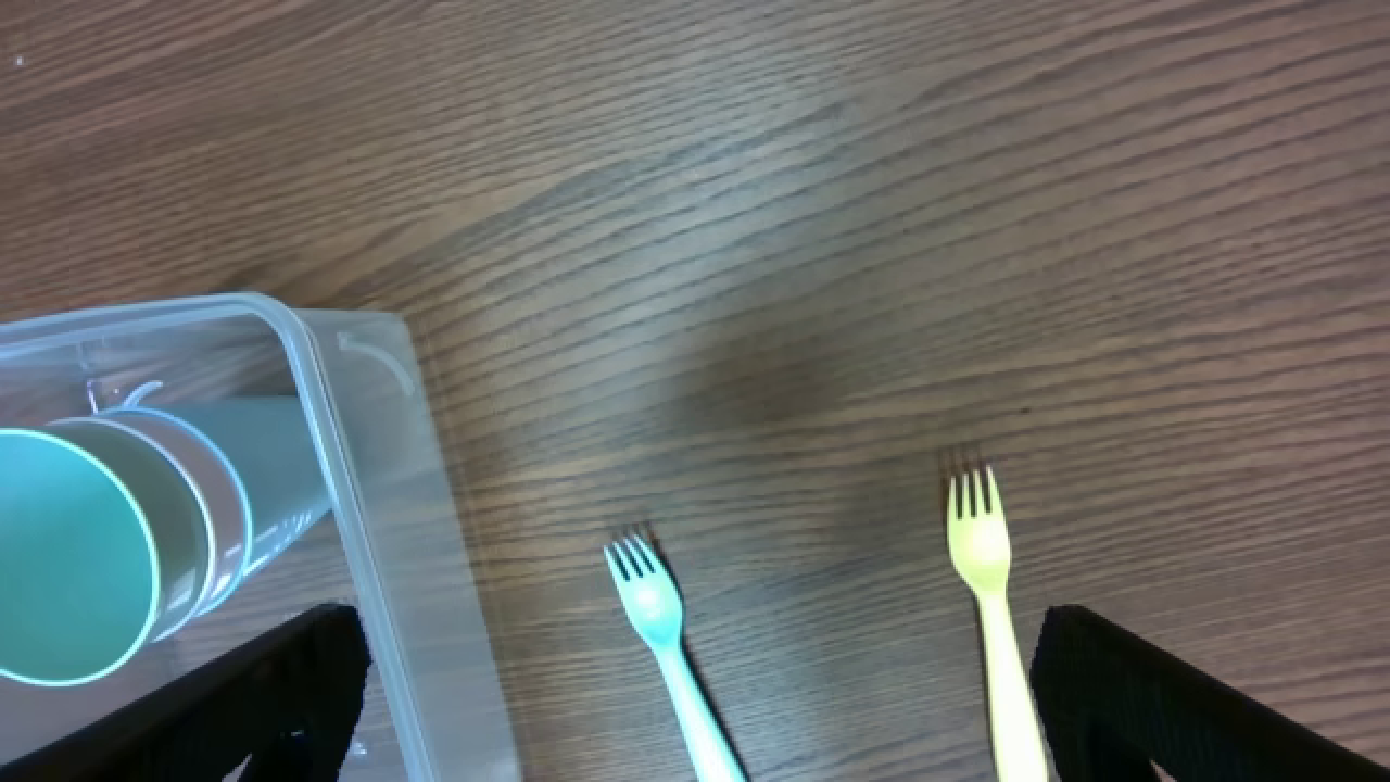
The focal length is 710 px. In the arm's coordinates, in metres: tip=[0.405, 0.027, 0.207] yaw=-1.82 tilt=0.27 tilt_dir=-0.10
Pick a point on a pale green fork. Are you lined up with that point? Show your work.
Pale green fork: at (978, 528)
Going straight down, the gripper lands at: (711, 390)
Offset right in the image ≈ 0.115 m
Offset up in the image ≈ -0.056 m
Image right, in the arm's axes = (cos(yaw), sin(yaw)) = (cos(-1.82), sin(-1.82)) = (-0.247, -0.969)
Image up, in the arm's axes = (-sin(yaw), cos(yaw)) = (0.969, -0.247)
Move = offset right * image right + offset up * image up = 0.115 * (-0.247, -0.969) + (-0.056) * (0.969, -0.247) = (-0.083, -0.098) m
Goal = tip + move = (0.405, 0.027) + (-0.083, -0.098) = (0.322, -0.071) m
Distance to move = sqrt((-0.083)^2 + (-0.098)^2) = 0.128 m
Lined up (within 0.02 m)? 0.128 >= 0.02, so no
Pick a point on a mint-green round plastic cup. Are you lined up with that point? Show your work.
Mint-green round plastic cup: at (79, 561)
Going straight down, the gripper lands at: (711, 390)
Offset right in the image ≈ -0.190 m
Offset up in the image ≈ -0.037 m
Image right, in the arm's axes = (cos(yaw), sin(yaw)) = (cos(-1.82), sin(-1.82)) = (-0.247, -0.969)
Image up, in the arm's axes = (-sin(yaw), cos(yaw)) = (0.969, -0.247)
Move = offset right * image right + offset up * image up = -0.190 * (-0.247, -0.969) + (-0.037) * (0.969, -0.247) = (0.011, 0.193) m
Goal = tip + move = (0.405, 0.027) + (0.011, 0.193) = (0.416, 0.220) m
Distance to move = sqrt(0.011^2 + 0.193^2) = 0.193 m
Lined up (within 0.02 m)? 0.193 >= 0.02, so no
